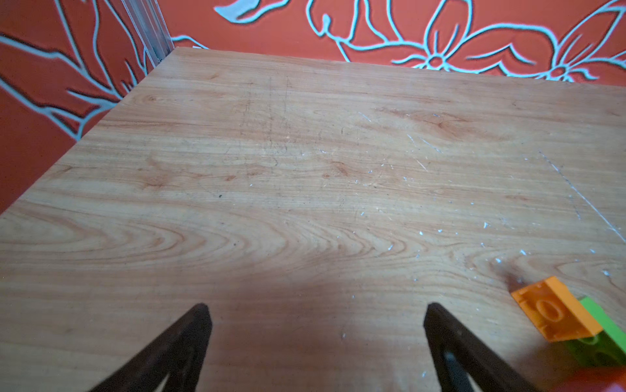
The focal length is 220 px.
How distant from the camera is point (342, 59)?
39.7 centimetres

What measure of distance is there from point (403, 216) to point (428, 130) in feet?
0.463

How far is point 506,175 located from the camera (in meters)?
0.244

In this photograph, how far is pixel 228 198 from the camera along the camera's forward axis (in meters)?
0.207

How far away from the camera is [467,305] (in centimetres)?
16.1

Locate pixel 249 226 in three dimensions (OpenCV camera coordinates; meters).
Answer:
(-0.058, 0.030, 0.191)

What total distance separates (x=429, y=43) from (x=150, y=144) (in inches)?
17.82

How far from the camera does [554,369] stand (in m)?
0.140

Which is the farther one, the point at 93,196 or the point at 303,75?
the point at 303,75

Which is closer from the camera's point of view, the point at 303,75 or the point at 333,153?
the point at 333,153

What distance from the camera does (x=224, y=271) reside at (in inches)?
6.57

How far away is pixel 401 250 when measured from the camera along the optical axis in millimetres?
184

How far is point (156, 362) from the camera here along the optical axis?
0.226 ft

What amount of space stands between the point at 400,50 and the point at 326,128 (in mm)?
239

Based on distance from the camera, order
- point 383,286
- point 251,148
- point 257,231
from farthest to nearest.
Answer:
point 251,148 → point 257,231 → point 383,286

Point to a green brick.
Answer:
[606,334]

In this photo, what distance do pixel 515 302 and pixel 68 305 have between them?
0.318 meters

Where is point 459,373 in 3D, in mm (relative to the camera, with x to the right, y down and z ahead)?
(50, 61, 77)
